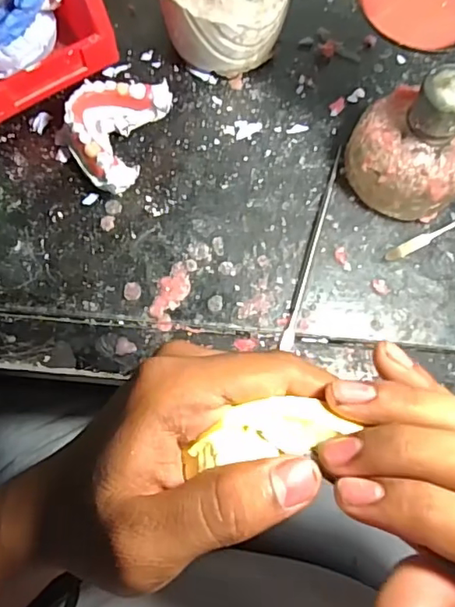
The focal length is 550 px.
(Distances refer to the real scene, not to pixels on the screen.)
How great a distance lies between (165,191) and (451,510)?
0.257m

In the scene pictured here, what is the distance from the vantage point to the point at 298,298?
344 millimetres

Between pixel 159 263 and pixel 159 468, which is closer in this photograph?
pixel 159 468

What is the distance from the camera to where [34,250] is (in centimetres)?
34.1

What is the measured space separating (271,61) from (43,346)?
10.11 inches

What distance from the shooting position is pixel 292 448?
0.197 meters

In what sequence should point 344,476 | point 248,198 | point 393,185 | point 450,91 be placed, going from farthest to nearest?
point 248,198 > point 393,185 > point 450,91 > point 344,476

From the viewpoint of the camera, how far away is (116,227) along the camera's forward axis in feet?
1.145

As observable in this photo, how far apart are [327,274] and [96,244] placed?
149 mm

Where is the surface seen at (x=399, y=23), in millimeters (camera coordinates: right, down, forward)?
(89, -147, 280)

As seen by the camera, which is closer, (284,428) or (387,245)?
(284,428)

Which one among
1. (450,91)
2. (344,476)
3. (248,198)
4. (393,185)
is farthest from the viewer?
(248,198)

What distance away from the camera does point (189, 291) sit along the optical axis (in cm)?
34.2

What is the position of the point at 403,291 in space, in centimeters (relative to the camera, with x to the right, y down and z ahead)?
(11.1, -0.9, 35.2)

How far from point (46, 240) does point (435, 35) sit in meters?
0.255

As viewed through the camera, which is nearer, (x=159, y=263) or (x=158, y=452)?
(x=158, y=452)

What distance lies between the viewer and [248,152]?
0.369 meters

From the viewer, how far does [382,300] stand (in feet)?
1.148

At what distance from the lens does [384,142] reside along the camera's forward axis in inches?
12.73

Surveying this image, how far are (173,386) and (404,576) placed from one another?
9.2cm

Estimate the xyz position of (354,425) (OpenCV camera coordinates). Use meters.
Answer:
(0.044, 0.042, 0.197)

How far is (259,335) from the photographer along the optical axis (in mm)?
340

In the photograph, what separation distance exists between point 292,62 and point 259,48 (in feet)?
0.139
